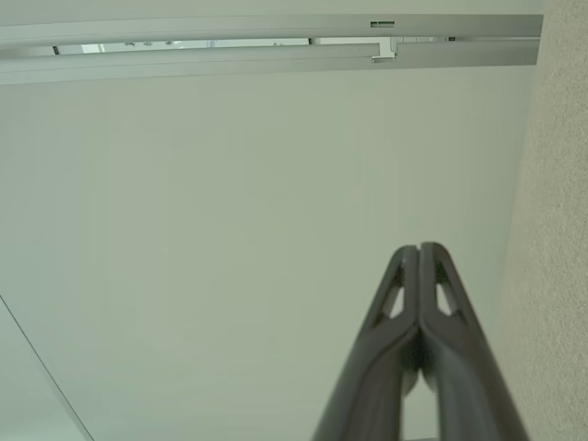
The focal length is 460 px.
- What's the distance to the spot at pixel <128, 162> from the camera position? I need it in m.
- Relative to the camera, the spot at pixel <128, 162> sits at a depth of 0.782 m.
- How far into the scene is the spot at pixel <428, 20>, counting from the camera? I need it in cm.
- From the lens, the spot at pixel <428, 20> is about 62.1 cm away.
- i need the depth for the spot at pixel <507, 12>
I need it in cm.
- The depth of the spot at pixel <507, 12> is 59.3 cm.
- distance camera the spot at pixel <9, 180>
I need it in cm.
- In this image, the depth of the spot at pixel <9, 180> is roughly 82.1 cm.
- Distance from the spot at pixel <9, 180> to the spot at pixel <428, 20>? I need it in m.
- The real-world distance between the spot at pixel <428, 20> and the spot at pixel <9, 180> is approximately 0.689 m.
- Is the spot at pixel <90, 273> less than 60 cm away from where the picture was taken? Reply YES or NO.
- NO
